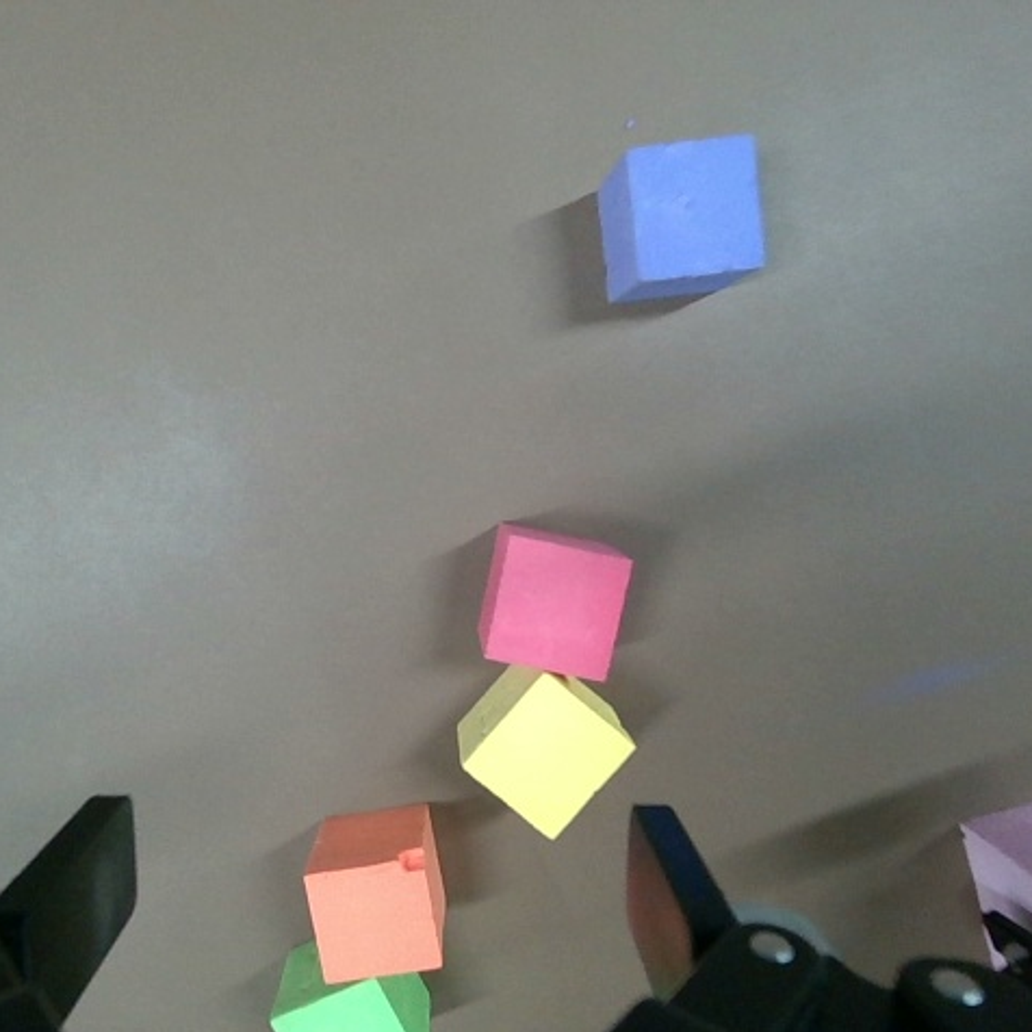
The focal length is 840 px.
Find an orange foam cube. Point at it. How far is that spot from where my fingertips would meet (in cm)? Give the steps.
Where the fingertips would meet: pixel (383, 847), depth ≈ 16.4 cm
Orange foam cube: pixel (376, 889), depth ≈ 40.8 cm
Forward = object depth - fingertip depth = 40.8 - 16.4 = 24.4 cm
Right of the fingertips ≈ -1.9 cm
Down from the fingertips ≈ 11.4 cm
Total distance = sqrt(forward^2 + right^2 + down^2) = sqrt(24.4^2 + (-1.9)^2 + 11.4^2) = 27.0 cm
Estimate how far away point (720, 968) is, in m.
0.10
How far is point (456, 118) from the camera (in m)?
0.43
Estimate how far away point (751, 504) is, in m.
0.45
